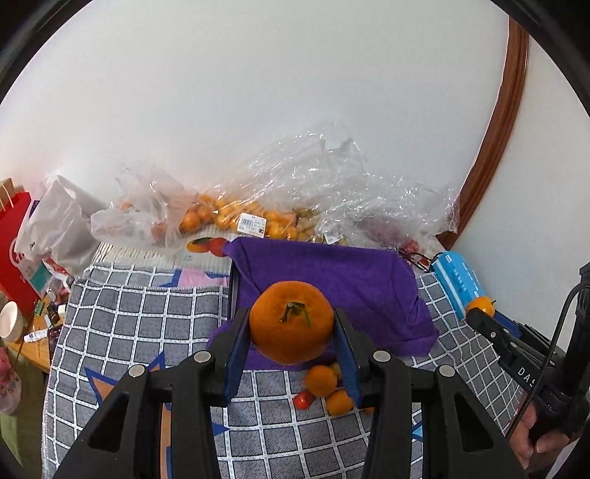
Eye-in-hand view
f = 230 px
Input: Cropping slivers off the image's lower edge, which object is lost sooner, the large orange at (291, 316) or the small red fruit at (304, 399)?
Output: the small red fruit
Input: If the small red fruit at (304, 399) were perfectly sharp in this shot, would any blur on the large orange at (291, 316) come from it being in front of the focus or behind the focus?
Output: in front of the focus
Input: If you swept your eyes down from the top edge of the picture, which of the large orange at (291, 316) or the small red fruit at (304, 399) would you come to first?
Output: the large orange
